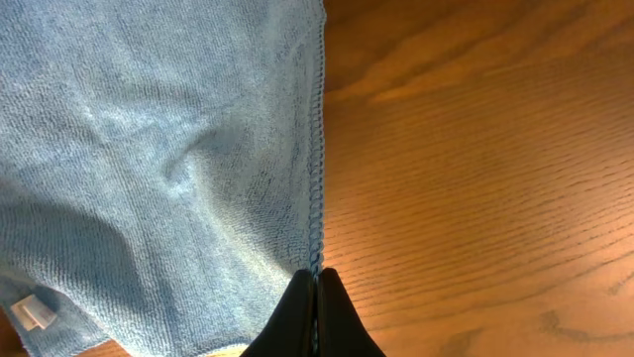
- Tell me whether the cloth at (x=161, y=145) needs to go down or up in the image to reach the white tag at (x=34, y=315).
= down
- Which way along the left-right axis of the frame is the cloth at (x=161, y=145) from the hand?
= left
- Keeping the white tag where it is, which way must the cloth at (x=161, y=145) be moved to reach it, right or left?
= left
